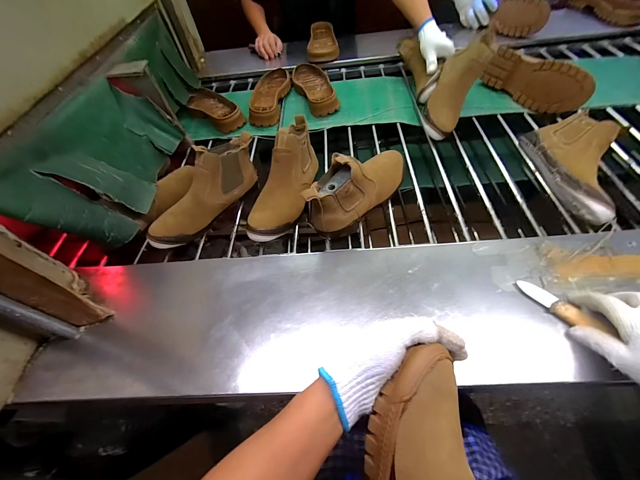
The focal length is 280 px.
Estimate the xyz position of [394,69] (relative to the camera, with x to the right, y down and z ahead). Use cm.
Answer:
(26.7, -61.3, 99.6)

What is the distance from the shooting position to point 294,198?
57.1 cm

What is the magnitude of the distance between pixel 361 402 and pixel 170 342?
0.343 m

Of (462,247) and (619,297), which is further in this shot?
(462,247)

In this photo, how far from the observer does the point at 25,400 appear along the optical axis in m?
0.414

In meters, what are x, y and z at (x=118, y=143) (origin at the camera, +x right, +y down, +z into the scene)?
(-0.456, -0.220, 0.628)

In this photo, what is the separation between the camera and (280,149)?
57.6 centimetres

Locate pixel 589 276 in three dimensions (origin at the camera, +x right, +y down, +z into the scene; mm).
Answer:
(441, 60, 452)

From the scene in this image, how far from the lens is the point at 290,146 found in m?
0.578

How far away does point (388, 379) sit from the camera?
29.8 centimetres

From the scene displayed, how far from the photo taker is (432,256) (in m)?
0.511

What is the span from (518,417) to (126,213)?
1287 mm

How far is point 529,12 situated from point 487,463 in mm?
1281

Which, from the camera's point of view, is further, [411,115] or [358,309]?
[411,115]

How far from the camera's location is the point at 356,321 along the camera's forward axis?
44.2cm

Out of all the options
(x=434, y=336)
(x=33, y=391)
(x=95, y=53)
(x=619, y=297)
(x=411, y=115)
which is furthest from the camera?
(x=411, y=115)

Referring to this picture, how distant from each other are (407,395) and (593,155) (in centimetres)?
65.3

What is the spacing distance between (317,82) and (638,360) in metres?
1.020

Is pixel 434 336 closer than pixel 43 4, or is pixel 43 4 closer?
pixel 434 336

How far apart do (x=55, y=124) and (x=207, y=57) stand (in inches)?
32.84

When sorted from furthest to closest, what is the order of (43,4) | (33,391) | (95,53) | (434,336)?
(95,53) > (43,4) > (33,391) > (434,336)

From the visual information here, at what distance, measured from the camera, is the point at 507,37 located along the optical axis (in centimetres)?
99.1

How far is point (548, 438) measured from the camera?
0.878m
